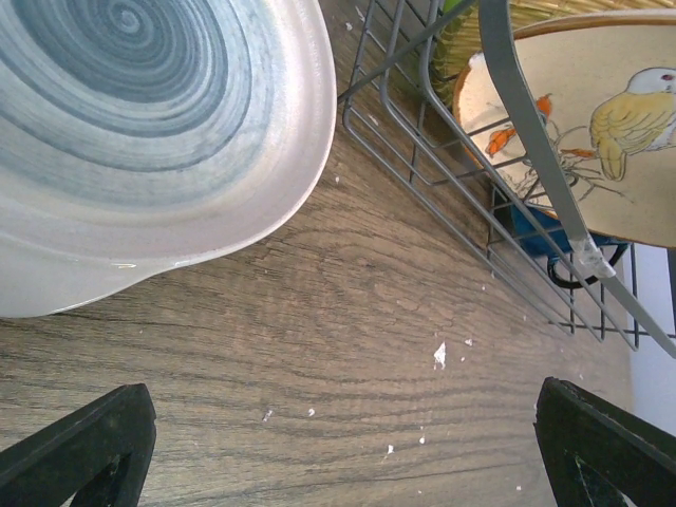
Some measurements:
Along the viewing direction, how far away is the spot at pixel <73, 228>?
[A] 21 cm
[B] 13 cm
[B]
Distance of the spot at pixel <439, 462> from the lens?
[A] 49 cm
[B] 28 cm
[B]
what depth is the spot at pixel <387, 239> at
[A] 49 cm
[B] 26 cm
[B]
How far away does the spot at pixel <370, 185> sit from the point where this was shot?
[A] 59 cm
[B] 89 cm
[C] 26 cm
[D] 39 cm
[C]
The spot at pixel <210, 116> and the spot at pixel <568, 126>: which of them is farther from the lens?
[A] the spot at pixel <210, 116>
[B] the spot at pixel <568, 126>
[B]
